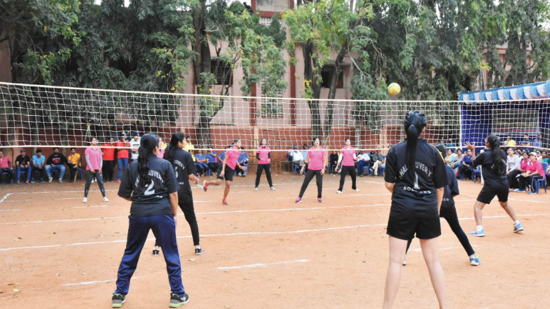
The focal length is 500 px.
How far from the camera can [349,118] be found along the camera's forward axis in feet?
74.1

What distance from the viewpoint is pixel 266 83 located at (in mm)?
19881

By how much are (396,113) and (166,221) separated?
1913 centimetres

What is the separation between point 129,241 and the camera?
4.98 metres

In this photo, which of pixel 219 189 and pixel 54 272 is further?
pixel 219 189

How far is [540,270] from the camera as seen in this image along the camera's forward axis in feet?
20.5

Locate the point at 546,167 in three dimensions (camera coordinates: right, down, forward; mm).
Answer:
(8580, 424, 15888)

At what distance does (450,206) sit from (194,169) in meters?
3.45

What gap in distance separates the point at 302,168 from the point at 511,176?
7.49 m

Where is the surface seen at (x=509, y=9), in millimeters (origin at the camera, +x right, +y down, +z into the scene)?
(10320, -6374, 22062)

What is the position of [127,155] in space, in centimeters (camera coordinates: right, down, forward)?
(-542, 5, 1824)

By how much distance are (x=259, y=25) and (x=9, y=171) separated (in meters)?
11.1

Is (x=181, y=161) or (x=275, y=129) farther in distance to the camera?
(x=275, y=129)

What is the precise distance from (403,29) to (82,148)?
14.8m

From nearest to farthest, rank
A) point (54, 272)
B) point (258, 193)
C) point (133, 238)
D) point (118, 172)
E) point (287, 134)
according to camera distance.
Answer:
point (133, 238) < point (54, 272) < point (258, 193) < point (118, 172) < point (287, 134)

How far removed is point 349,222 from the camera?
32.1ft

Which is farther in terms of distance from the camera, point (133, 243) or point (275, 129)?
point (275, 129)

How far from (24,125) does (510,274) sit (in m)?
18.2

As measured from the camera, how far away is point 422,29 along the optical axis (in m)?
20.7

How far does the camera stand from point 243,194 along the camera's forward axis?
15040 millimetres

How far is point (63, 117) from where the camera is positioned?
18.3 meters

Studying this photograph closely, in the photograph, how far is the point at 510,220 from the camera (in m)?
9.81

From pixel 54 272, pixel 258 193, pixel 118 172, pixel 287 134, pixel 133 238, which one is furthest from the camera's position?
pixel 287 134
